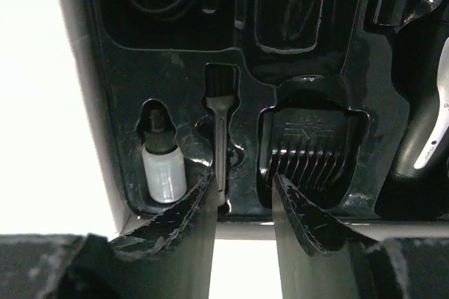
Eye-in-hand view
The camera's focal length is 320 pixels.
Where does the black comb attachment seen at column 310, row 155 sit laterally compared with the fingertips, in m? 0.03 metres to the right.
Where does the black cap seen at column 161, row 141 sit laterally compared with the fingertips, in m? 0.04 metres to the left.
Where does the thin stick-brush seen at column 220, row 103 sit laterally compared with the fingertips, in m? 0.01 metres to the left.
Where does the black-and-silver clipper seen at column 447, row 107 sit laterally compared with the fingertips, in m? 0.10 metres to the right.
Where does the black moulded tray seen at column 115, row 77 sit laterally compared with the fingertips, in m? 0.06 metres to the left.
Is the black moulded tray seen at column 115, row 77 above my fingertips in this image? Yes.
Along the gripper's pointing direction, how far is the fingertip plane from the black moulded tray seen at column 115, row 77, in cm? 3 centimetres.
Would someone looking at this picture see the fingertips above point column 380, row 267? Yes.
